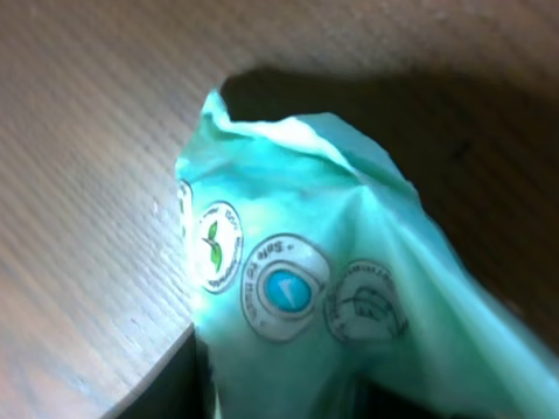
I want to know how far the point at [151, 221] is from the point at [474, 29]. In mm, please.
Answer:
94 mm
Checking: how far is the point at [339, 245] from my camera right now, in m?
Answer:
0.071 m
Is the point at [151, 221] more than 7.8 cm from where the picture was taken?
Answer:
Yes
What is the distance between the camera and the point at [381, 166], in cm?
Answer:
7.7 cm
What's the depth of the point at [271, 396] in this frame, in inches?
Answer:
2.8 in
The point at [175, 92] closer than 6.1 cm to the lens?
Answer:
No
